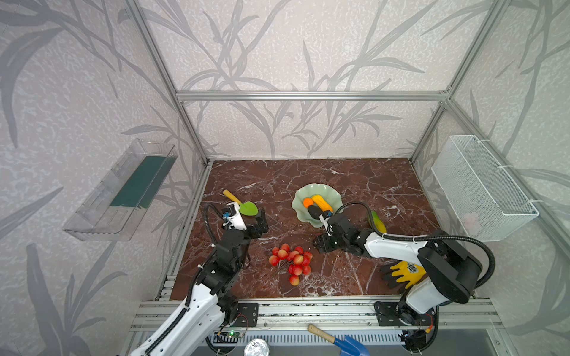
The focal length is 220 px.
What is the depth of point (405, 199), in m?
1.08
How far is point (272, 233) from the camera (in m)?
0.95
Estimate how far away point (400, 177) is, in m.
1.17
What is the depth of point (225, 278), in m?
0.56
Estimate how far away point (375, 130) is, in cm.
114.7
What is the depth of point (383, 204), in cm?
105.9
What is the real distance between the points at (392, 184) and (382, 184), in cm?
5.7
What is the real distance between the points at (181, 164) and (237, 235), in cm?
66.0
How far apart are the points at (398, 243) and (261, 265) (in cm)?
54.2
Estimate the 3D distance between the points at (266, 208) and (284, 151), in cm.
36.7
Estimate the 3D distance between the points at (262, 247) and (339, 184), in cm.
49.8
